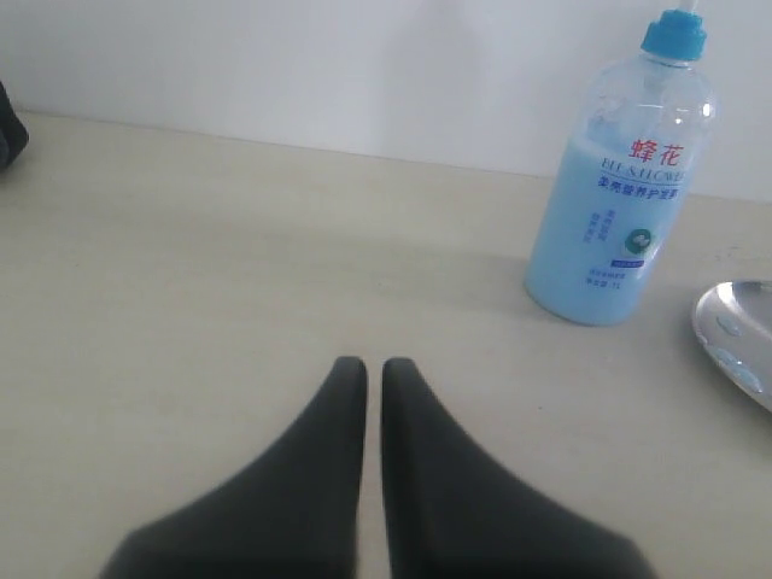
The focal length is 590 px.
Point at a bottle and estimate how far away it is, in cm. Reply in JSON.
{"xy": [615, 205], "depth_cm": 40.3}
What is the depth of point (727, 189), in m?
0.708
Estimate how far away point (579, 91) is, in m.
0.633
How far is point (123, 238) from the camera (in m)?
0.480
